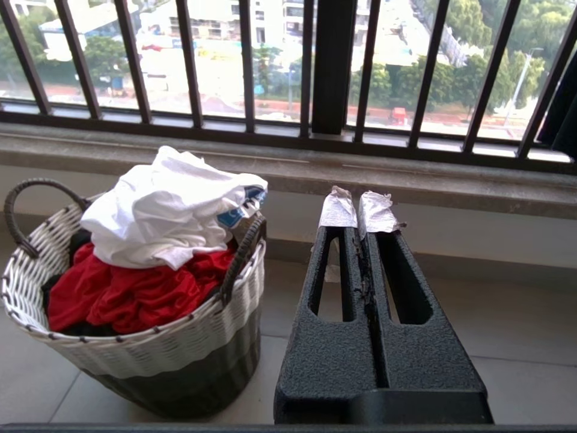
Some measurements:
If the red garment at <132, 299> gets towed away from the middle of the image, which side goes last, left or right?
Right.
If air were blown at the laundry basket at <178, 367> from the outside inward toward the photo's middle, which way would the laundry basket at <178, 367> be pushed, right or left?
Right.
